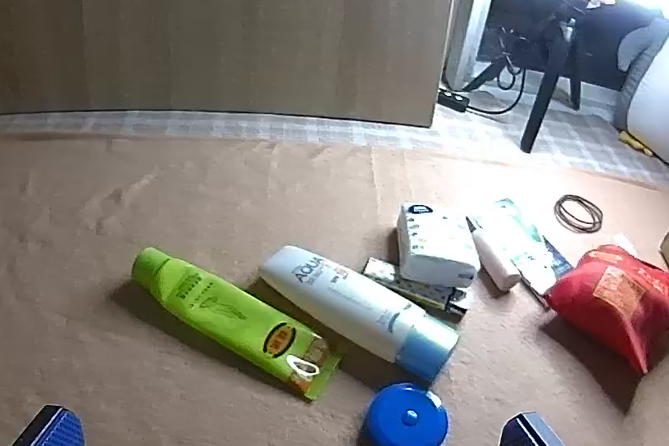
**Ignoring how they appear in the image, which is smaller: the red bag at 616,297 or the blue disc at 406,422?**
The blue disc

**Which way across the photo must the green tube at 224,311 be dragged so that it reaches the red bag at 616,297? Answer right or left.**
Right

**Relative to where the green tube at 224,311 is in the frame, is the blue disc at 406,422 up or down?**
Down

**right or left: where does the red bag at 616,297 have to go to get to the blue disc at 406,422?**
Left

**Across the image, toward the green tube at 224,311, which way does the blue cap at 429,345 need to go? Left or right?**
Left

